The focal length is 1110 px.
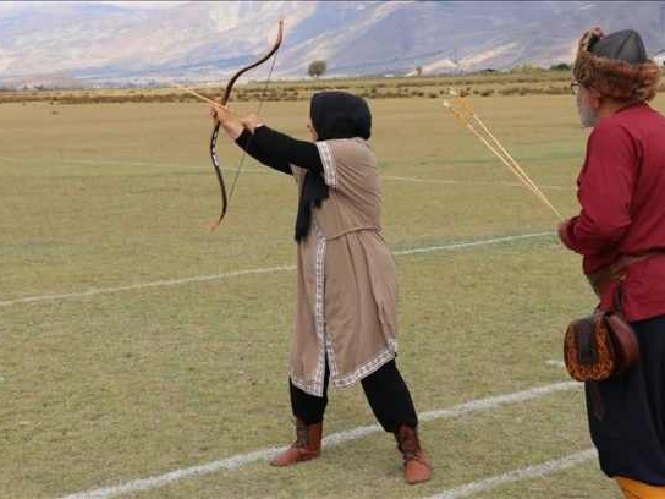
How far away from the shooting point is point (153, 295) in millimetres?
10551

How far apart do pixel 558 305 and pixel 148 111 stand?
54.2m

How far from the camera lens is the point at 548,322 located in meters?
8.96

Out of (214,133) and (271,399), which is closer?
(214,133)

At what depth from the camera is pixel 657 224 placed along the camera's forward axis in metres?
3.97

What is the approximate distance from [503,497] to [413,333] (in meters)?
3.45

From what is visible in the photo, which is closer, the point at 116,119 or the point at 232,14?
the point at 232,14

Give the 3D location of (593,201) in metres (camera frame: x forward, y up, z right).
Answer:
(3.90, 0.17, 0.91)

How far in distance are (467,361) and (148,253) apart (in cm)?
610

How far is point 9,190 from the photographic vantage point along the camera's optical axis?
68.6 feet

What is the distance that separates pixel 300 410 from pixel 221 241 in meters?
8.09

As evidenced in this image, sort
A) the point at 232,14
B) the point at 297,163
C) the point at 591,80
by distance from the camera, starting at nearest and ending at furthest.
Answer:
the point at 591,80 → the point at 297,163 → the point at 232,14

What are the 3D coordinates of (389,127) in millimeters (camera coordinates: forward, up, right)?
(38348, 4185, 1956)

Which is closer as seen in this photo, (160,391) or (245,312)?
(160,391)

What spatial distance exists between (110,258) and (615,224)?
953cm

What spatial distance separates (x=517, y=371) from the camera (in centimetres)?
750

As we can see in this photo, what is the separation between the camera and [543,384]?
7.16m

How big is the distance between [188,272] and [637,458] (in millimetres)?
8116

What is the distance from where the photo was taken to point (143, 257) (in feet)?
41.9

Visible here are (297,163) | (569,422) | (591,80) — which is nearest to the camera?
(591,80)

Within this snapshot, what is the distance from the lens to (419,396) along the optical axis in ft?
23.1

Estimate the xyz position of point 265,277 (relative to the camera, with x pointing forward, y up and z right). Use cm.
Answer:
(1127, -28, -67)

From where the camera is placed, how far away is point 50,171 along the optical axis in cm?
2478
